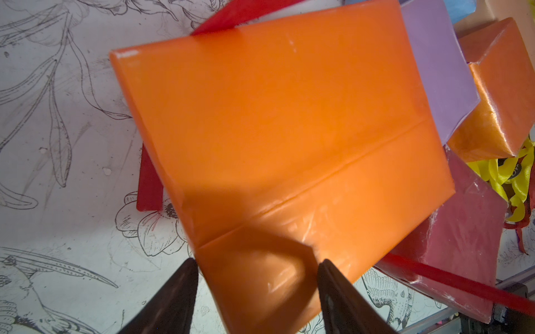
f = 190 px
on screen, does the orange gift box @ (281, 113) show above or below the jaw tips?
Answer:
Above.
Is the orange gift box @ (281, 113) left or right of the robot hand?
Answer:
Right.
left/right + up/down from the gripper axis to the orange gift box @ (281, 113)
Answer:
1.1 centimeters right, 6.8 centimeters up.
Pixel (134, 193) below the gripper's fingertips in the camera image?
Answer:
No.
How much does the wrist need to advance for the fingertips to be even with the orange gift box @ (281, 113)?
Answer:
2.9 centimeters.
